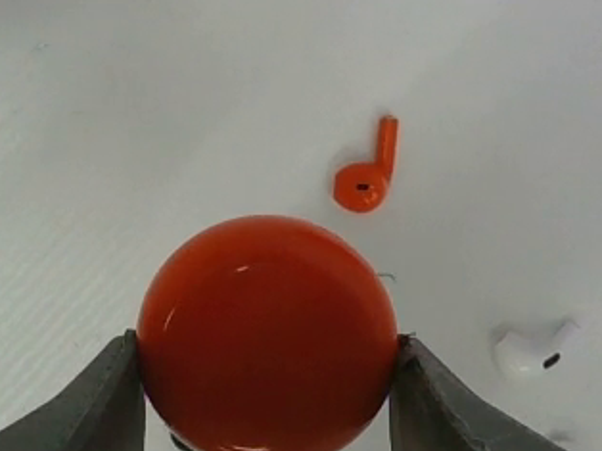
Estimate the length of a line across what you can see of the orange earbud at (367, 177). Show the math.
Real size ≈ 2.7 cm
Edges: (345, 206), (396, 141)
Size in pixels = sqrt((396 - 345)^2 + (206 - 141)^2) = 83 px
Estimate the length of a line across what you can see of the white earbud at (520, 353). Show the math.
Real size ≈ 2.4 cm
Edges: (496, 358), (564, 347)
Size in pixels = sqrt((564 - 496)^2 + (358 - 347)^2) = 69 px
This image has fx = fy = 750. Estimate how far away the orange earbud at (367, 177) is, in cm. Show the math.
Depth = focal length * real size / size in pixels = 750 * 2.7 / 83 = 24.4 cm
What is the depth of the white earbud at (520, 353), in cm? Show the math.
Depth = focal length * real size / size in pixels = 750 * 2.4 / 69 = 26.1 cm
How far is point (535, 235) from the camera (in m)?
0.252
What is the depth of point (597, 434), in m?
0.263
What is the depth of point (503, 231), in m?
0.249
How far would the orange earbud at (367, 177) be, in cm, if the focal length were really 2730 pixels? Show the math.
Depth = focal length * real size / size in pixels = 2730 * 2.7 / 83 = 88.8 cm
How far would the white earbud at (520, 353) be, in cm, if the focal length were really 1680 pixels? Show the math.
Depth = focal length * real size / size in pixels = 1680 * 2.4 / 69 = 58.4 cm
